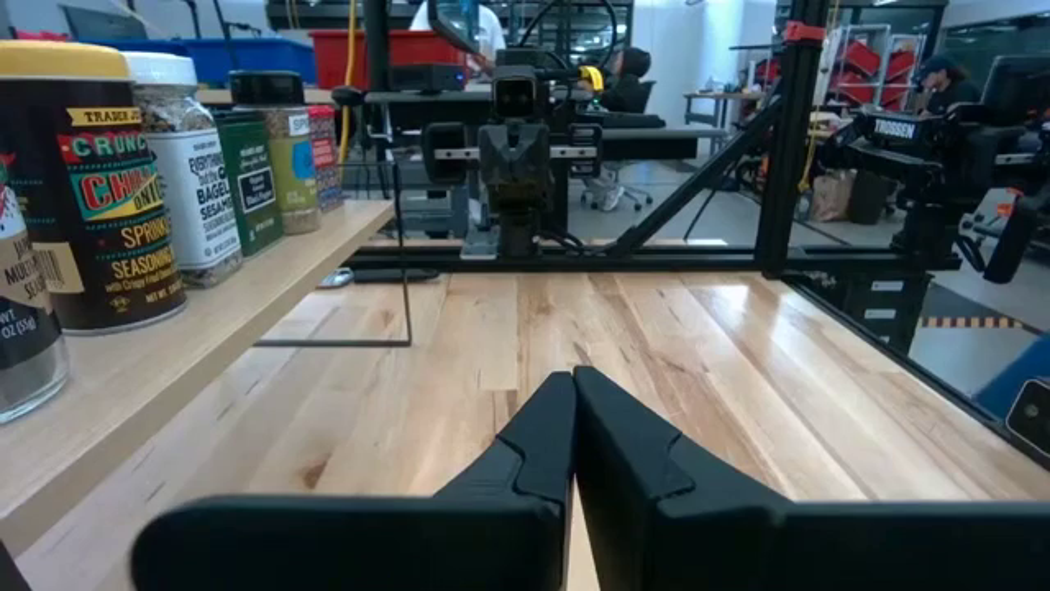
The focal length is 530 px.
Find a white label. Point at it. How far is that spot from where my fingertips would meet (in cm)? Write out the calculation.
Where the fingertips would meet: pixel (578, 394), depth ≈ 11.0 cm
White label: pixel (191, 169), depth ≈ 25.2 cm
Ahead = object depth - fingertip depth = 25.2 - 11.0 = 14.2 cm
Right of the fingertips ≈ -17.2 cm
Down from the fingertips ≈ -8.2 cm
Total distance = √(ahead² + right² + down²) = √(14.2² + (-17.2)² + (-8.2)²) = 23.8 cm
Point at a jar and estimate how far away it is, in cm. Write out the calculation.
Pixel: (181, 130)
Edges: (160, 54), (219, 282)
Size in pixels = √((219 - 160)² + (282 - 54)²) = 236 px
Real size ≈ 10.9 cm
Distance from the camera = focal length · real size / size in pixels = 530 · 10.9 / 236 = 24.5 cm
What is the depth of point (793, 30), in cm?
67.3
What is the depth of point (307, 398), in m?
0.456
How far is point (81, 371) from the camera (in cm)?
19.2
